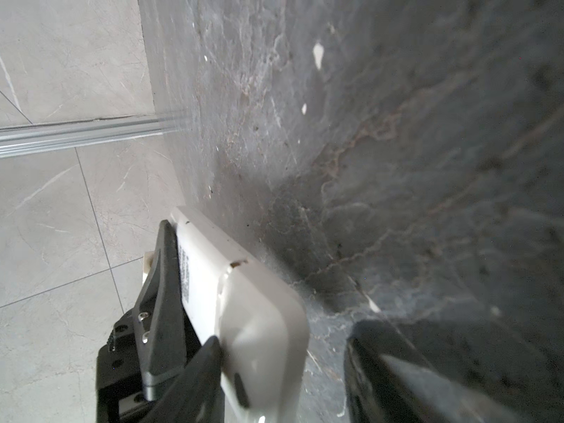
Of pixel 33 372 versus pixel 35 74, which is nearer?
pixel 35 74

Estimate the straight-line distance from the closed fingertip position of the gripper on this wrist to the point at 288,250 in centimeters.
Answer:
4.6

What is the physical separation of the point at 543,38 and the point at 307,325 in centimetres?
7.8

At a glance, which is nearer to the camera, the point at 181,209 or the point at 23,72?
the point at 181,209

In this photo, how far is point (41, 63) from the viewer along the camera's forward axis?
0.379 metres

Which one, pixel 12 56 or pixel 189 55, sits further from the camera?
pixel 12 56

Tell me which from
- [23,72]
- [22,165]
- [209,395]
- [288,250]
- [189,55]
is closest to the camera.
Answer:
[209,395]

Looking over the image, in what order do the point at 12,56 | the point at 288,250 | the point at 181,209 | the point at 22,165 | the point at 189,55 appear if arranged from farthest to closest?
the point at 22,165 > the point at 12,56 > the point at 189,55 > the point at 181,209 > the point at 288,250

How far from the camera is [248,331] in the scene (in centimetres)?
8.2

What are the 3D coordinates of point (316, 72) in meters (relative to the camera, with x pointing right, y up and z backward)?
(0.011, 0.041, -0.075)

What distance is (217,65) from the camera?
143 millimetres

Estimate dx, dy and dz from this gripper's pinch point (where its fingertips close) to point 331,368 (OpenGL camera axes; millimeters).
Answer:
(26, -26, -29)

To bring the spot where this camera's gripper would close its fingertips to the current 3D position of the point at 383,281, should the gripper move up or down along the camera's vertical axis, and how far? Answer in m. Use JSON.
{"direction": "up", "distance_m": 0.030}

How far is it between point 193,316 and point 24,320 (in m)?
0.546

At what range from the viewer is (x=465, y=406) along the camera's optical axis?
0.200ft

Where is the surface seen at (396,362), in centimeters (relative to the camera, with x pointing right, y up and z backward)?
(3.9, -4.8, -7.9)

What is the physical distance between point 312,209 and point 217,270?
46 mm

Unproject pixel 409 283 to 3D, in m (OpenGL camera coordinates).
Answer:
(0.036, -0.019, -0.066)

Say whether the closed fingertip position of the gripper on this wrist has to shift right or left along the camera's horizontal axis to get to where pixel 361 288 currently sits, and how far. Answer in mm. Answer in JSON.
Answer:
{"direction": "right", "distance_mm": 29}

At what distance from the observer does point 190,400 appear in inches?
2.45

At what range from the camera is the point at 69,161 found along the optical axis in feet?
1.708

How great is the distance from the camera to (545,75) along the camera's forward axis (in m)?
0.035

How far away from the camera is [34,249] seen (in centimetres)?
46.6

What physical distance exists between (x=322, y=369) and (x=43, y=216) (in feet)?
2.031

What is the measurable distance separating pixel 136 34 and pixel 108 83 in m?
0.123

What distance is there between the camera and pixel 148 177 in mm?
574

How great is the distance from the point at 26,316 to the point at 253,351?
60.4 centimetres
